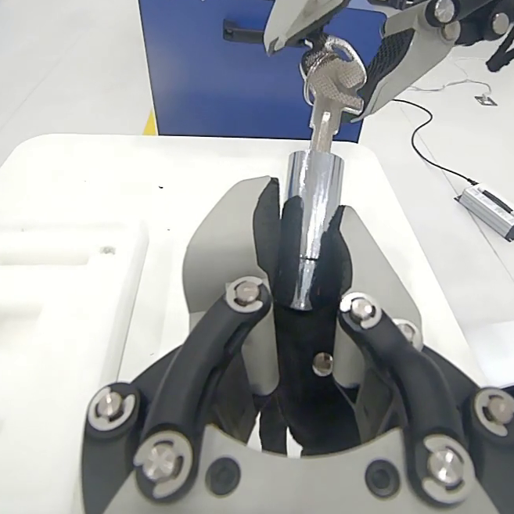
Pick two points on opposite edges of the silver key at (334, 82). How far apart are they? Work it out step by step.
Physical span ≈ 3.0 cm
Edge pixels: (331, 36), (338, 128)
Apparent span = √((338 − 331)² + (128 − 36)²) = 92 px
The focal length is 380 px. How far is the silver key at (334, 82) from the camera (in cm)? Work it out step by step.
Depth = focal length × physical span / apparent span = 380 × 3.0 / 92 = 12.4 cm
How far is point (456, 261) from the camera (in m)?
1.381
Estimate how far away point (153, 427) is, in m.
0.062
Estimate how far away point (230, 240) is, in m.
0.098
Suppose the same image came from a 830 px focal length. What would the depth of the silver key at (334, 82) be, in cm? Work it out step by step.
Depth = focal length × physical span / apparent span = 830 × 3.0 / 92 = 27.1 cm
